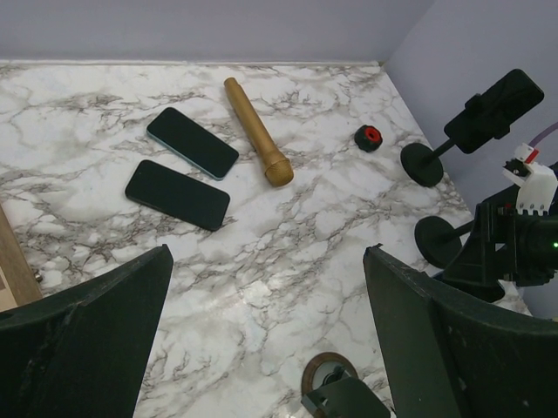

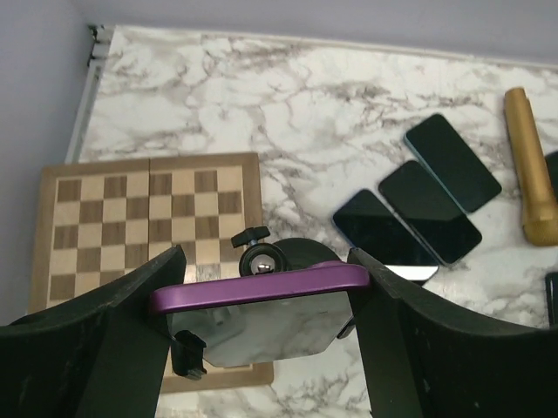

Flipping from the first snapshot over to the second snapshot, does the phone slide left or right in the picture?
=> right
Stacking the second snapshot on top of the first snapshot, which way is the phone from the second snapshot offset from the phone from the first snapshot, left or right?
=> right
